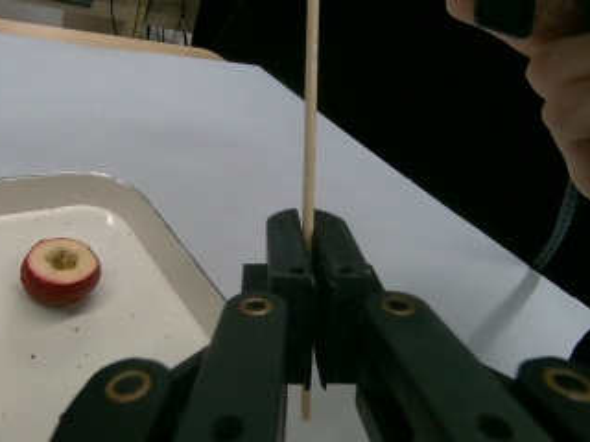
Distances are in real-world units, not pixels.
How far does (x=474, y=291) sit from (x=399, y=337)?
0.293m

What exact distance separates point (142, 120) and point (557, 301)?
1.294 ft

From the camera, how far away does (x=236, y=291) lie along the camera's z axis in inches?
8.45

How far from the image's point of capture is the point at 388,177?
450mm

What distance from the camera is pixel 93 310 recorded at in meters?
0.163

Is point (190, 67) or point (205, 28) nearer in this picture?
point (190, 67)

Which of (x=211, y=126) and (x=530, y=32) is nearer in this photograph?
(x=530, y=32)

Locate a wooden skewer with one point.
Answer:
(308, 111)

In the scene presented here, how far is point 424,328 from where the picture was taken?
0.066m

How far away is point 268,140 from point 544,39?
26.1cm

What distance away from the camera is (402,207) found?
0.401 metres

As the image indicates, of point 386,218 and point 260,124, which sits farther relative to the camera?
point 260,124

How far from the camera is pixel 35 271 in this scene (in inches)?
5.70

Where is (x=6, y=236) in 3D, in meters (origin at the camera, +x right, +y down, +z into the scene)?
(-0.133, 0.007, 0.171)

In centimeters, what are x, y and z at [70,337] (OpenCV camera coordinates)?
(-8.9, 4.6, 15.0)

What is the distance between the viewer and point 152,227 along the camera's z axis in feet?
0.665

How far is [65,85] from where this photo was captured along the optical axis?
0.306 meters

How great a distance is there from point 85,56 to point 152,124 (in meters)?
0.127
